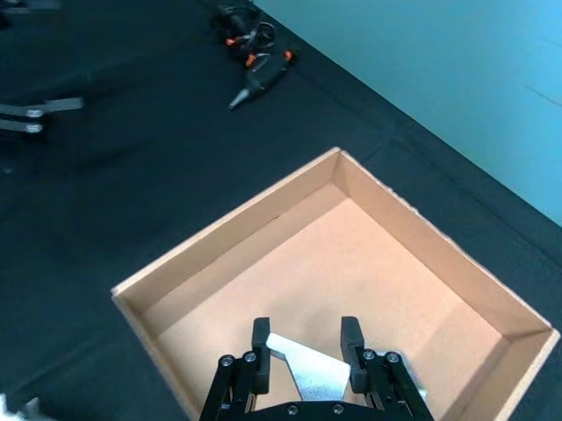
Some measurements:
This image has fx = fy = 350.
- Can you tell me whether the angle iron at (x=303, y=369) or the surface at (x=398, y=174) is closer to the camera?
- Looking at the angle iron at (x=303, y=369) and the surface at (x=398, y=174), the camera sits closer to the angle iron at (x=303, y=369).
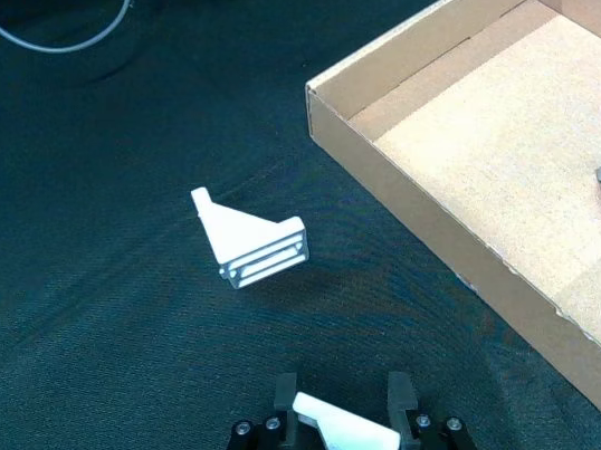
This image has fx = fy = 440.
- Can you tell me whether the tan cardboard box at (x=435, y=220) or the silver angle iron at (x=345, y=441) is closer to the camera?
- Looking at the tan cardboard box at (x=435, y=220) and the silver angle iron at (x=345, y=441), the camera sits closer to the silver angle iron.
